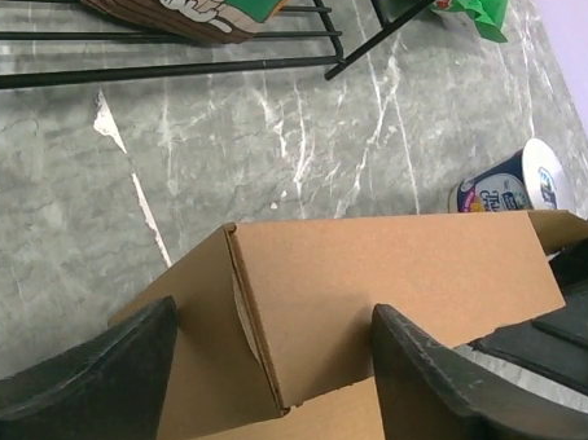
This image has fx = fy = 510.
(1) What distance is pixel [51, 185] from the camera at?
Solution: 195 mm
(2) How far does the camera sit from pixel [316, 269]?
Solution: 144 mm
(3) Is pixel [460, 326] out past 80 mm from the camera? Yes or no?
Solution: yes
(4) Which one is more in the foreground, pixel [276, 328] or pixel [402, 298]?
Solution: pixel [276, 328]
